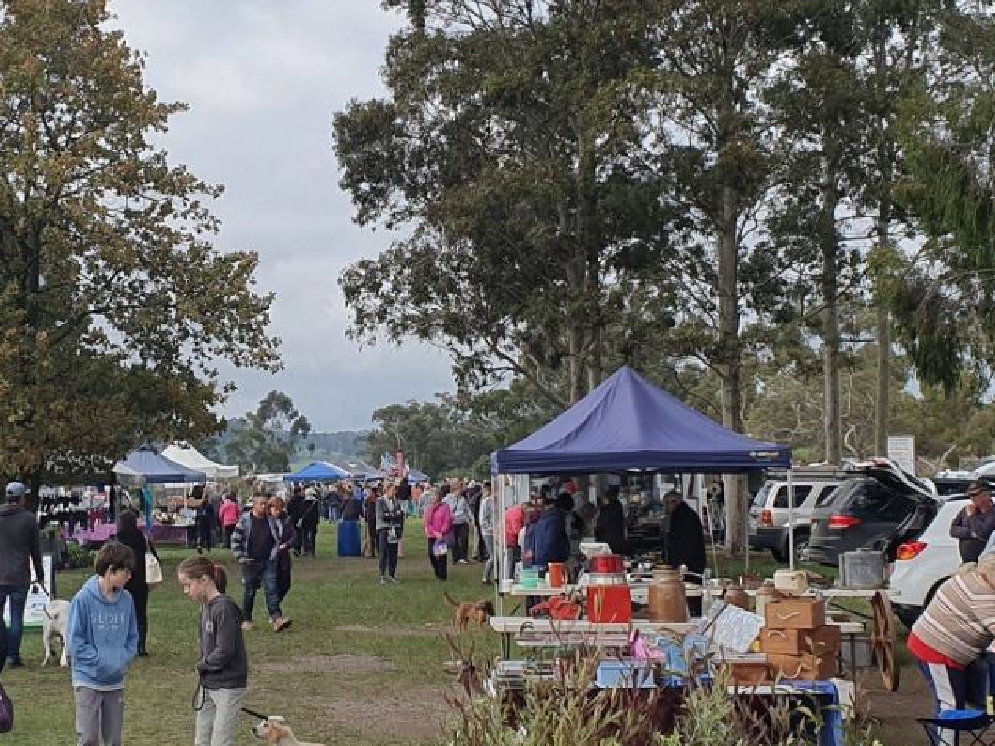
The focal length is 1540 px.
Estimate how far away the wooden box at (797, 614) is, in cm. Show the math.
Endpoints: (763, 613), (825, 613)
Actual size ~ 38.8 cm
Size in pixels = 825 - 763 = 62 px
Depth = focal length * actual size / size in pixels = 1540 * 38.8 / 62 = 963.7 cm
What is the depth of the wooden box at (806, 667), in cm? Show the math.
Endpoints: (766, 663), (838, 663)
Actual size ~ 40.5 cm
Size in pixels = 838 - 766 = 72 px
Depth = focal length * actual size / size in pixels = 1540 * 40.5 / 72 = 866.2 cm
